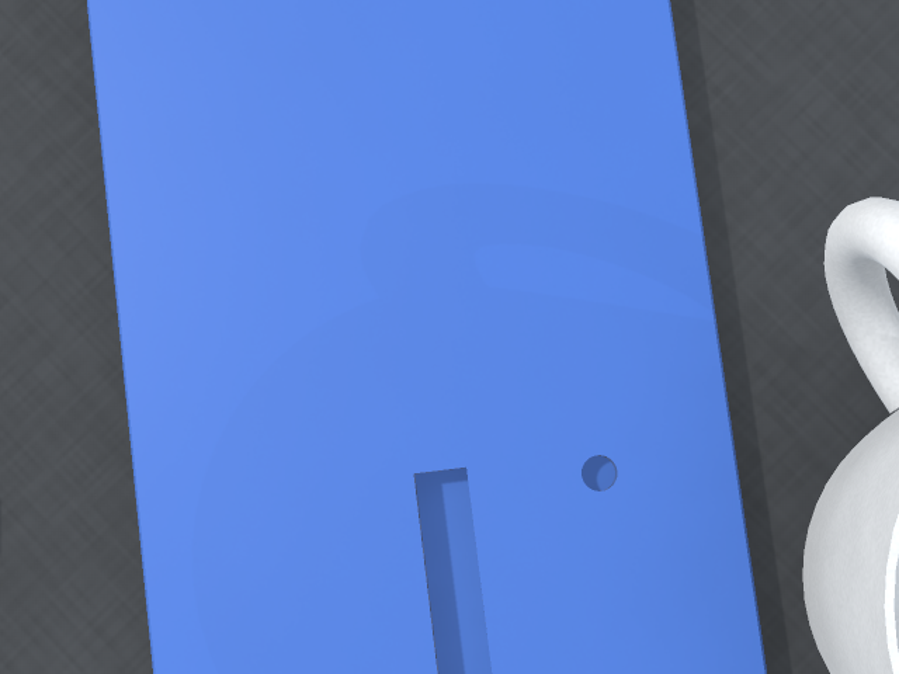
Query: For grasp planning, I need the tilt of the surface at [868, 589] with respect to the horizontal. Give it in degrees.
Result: 89 deg.
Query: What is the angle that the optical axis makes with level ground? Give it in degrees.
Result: 84 deg.
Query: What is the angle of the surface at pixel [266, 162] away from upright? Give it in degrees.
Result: 90 deg.
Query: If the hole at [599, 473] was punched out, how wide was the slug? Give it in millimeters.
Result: 7 mm.
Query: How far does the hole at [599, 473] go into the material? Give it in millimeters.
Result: 4 mm.
